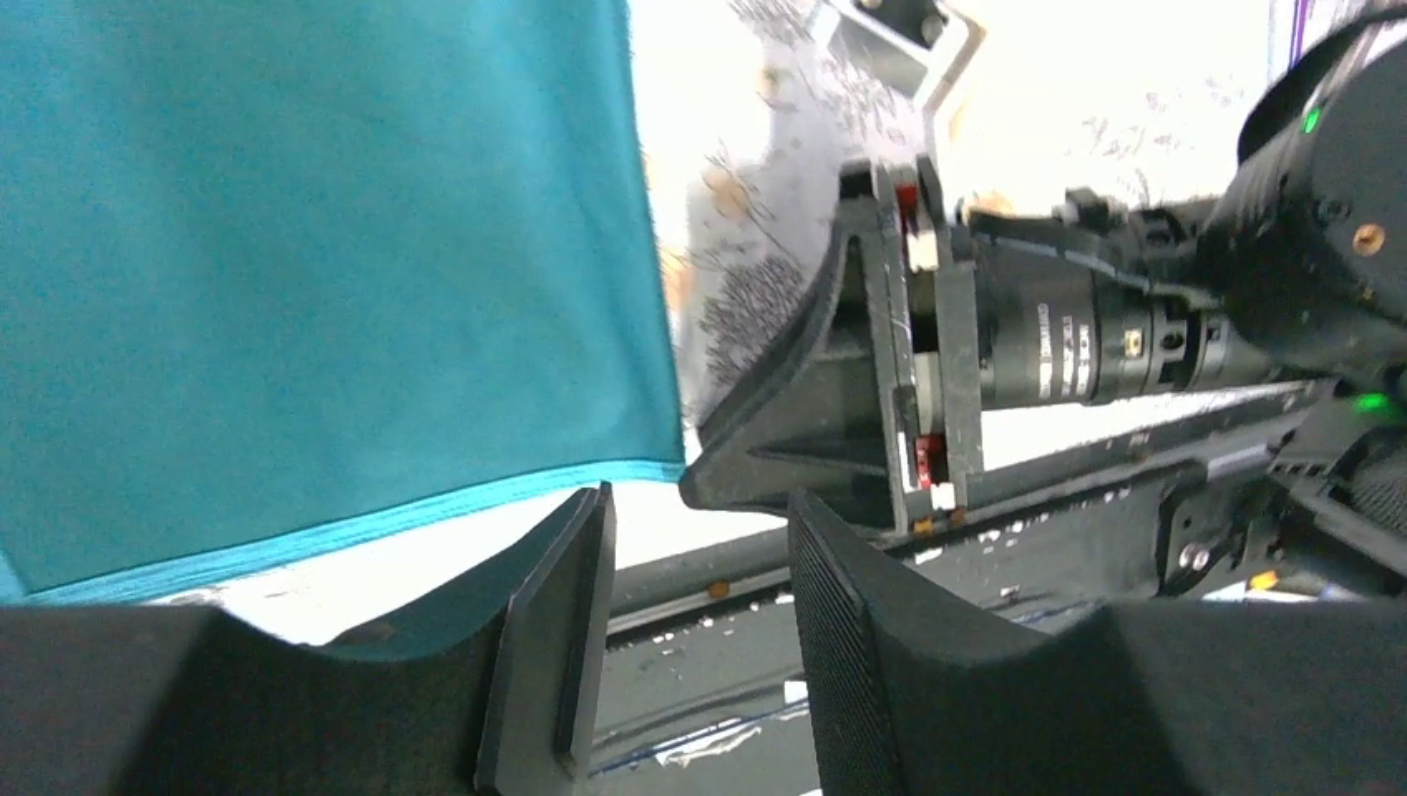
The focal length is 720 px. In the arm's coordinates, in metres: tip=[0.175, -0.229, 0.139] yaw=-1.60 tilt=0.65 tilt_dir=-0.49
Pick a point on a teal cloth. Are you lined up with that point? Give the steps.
Teal cloth: pixel (334, 330)
Going straight down, the gripper lands at: (590, 358)
Offset right in the picture ≈ -0.085 m
Offset up in the picture ≈ 0.015 m
Picture right, in the arm's axes = (cos(yaw), sin(yaw)) = (cos(-1.60), sin(-1.60)) = (-0.029, -1.000)
Picture up, in the arm's axes = (-sin(yaw), cos(yaw)) = (1.000, -0.029)
Move = offset right · picture right + offset up · picture up = -0.085 · (-0.029, -1.000) + 0.015 · (1.000, -0.029) = (0.017, 0.085) m
Goal = tip + move = (0.175, -0.229) + (0.017, 0.085) = (0.192, -0.144) m
Length of the move = √(0.017² + 0.085²) = 0.087 m
Lined up (within 0.02 m)? 0.087 ≥ 0.02, so no
